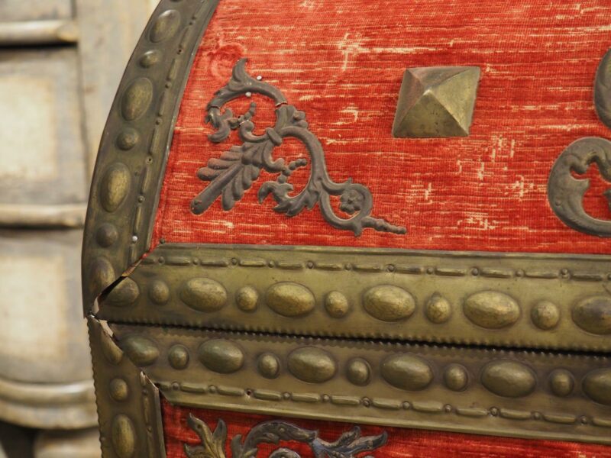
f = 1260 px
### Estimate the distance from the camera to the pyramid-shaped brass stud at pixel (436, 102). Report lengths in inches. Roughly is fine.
23 inches.

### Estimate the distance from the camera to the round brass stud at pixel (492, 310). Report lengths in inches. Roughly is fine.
21 inches.

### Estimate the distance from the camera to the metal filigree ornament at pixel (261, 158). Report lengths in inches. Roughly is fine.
24 inches.

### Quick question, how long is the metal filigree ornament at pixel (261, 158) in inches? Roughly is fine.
4 inches.

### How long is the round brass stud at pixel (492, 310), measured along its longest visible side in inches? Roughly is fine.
1 inch.

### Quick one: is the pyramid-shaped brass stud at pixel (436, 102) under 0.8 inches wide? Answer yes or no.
No.

